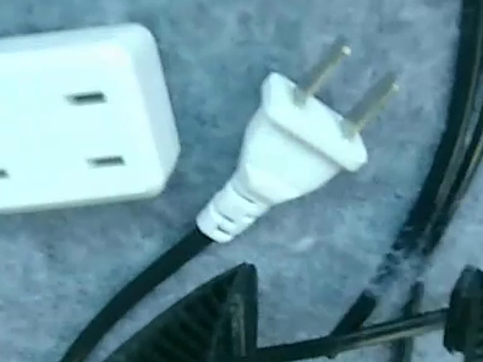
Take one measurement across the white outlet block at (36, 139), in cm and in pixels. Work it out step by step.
Physical span ≈ 3.3 cm
Opposite edges: (24, 36), (44, 208)
Apparent span = √((44 − 24)² + (208 − 36)²) = 173 px
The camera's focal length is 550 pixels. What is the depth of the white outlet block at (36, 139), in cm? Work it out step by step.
Distance from the camera = focal length × physical span ÷ apparent span = 550 × 3.3 ÷ 173 = 10.5 cm
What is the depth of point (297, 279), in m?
0.139
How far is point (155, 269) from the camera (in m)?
0.133
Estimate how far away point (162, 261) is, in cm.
13.2
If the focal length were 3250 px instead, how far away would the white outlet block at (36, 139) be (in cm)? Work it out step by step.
Distance from the camera = focal length × physical span ÷ apparent span = 3250 × 3.3 ÷ 173 = 62.0 cm
